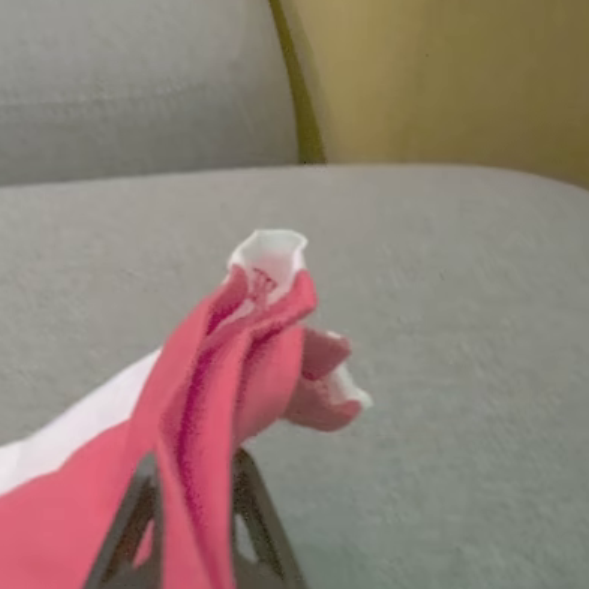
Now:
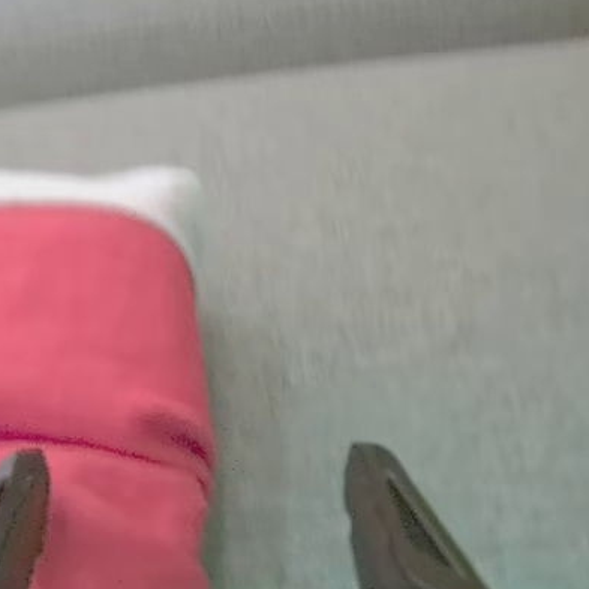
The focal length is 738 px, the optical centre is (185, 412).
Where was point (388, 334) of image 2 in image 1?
out of view
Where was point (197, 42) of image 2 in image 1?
out of view
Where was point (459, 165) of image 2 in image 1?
out of view
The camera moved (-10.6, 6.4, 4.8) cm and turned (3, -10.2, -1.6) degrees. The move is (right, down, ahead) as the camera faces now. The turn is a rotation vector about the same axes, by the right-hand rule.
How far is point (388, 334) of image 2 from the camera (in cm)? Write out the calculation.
In image 1: out of view, so can't triangulate
Depth ≈ 17.4 cm
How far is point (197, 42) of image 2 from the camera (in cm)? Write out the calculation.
In image 1: out of view, so can't triangulate
Depth ≈ 41.0 cm
